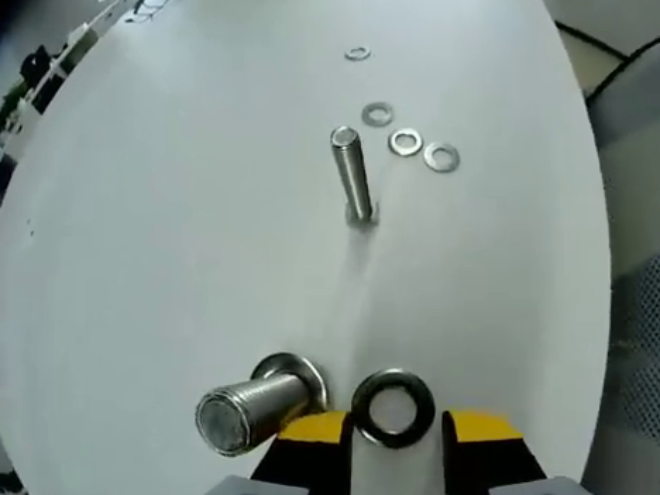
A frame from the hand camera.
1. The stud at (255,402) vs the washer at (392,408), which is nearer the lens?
the stud
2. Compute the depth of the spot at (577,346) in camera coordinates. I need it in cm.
10.7 cm
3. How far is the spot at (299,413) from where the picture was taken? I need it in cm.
10.3 cm
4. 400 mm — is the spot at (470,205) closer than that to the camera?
yes
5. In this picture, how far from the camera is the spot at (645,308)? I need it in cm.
10.3 cm
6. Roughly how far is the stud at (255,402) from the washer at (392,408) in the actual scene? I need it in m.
0.072 m
